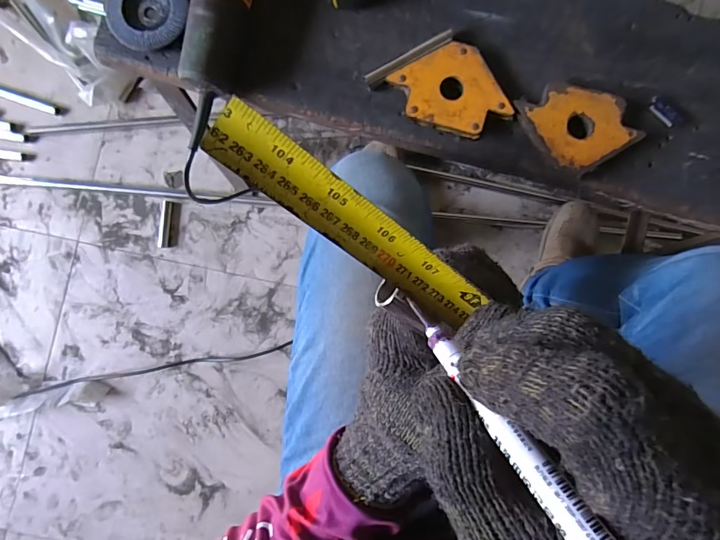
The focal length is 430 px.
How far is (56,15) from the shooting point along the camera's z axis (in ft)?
3.019

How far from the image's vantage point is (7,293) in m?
0.923

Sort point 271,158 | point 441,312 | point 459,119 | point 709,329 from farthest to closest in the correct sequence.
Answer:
point 459,119, point 709,329, point 441,312, point 271,158

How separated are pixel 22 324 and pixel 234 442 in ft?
1.625

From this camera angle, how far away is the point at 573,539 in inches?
4.48

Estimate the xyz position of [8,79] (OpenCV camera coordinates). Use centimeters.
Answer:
(-72.7, -39.7, 94.3)

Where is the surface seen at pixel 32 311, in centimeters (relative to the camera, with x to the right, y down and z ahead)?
(-66.2, 8.4, 91.8)

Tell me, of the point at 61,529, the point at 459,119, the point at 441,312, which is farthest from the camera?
the point at 61,529

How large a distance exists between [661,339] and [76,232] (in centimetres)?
103.2

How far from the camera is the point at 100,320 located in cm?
91.4

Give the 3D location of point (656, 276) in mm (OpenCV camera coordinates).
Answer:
(326, 8, 449)

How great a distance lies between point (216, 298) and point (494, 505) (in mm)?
846

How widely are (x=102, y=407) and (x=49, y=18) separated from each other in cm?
79.7

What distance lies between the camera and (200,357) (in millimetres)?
902

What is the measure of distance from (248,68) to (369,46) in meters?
0.145

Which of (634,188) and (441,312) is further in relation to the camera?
(634,188)

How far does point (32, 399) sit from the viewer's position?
2.947 ft

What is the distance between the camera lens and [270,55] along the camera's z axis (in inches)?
20.32

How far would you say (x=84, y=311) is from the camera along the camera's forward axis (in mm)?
916

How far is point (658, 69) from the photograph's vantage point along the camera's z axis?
494mm

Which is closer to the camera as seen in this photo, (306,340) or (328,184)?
(328,184)

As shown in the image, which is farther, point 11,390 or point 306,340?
point 11,390
